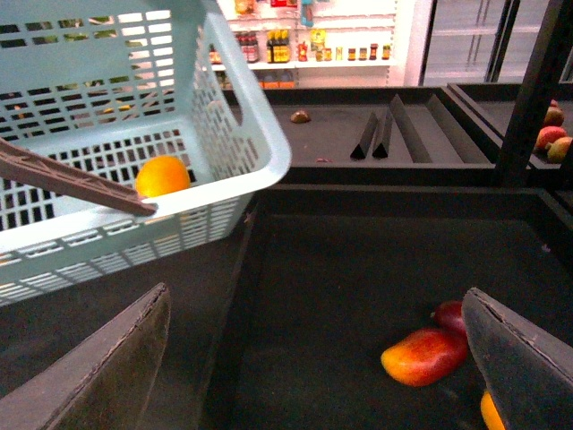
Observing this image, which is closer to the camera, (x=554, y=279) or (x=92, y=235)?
(x=92, y=235)

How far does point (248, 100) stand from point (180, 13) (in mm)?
157

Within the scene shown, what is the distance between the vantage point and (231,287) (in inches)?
21.53

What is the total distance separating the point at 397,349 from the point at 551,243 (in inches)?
17.89

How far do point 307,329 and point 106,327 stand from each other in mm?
523

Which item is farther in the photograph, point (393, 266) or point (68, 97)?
point (393, 266)

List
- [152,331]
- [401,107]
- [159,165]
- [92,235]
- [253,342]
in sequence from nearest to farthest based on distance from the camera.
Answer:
[152,331]
[92,235]
[159,165]
[253,342]
[401,107]

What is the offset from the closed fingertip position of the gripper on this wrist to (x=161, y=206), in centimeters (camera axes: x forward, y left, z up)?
(16.3, 10.0, 3.2)

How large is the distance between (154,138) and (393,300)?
0.46 metres

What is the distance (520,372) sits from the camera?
78mm

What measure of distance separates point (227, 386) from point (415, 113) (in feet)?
3.92

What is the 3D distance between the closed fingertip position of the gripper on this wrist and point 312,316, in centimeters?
51.3

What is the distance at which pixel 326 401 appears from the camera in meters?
0.47

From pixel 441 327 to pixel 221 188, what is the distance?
0.43 metres

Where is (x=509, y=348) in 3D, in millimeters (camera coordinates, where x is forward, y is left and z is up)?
(81, -51, -29)

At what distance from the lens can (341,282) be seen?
2.156 ft

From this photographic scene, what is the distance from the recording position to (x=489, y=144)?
0.96 metres

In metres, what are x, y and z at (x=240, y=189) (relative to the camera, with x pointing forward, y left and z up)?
(0.283, 0.037, 0.024)

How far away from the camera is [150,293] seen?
0.295ft

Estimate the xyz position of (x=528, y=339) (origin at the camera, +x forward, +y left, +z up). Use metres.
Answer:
(0.077, -0.053, -0.026)

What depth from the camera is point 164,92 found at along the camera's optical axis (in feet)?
1.52

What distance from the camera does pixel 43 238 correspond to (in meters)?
0.24

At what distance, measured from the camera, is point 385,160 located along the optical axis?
1038 mm

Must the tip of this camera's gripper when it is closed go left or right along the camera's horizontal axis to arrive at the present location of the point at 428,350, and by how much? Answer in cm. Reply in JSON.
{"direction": "right", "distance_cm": 18.3}

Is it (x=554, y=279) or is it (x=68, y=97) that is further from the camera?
(x=554, y=279)

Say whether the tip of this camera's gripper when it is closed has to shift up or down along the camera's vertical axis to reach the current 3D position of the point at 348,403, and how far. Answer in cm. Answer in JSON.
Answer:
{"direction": "down", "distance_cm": 22.0}

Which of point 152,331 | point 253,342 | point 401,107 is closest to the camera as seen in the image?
point 152,331
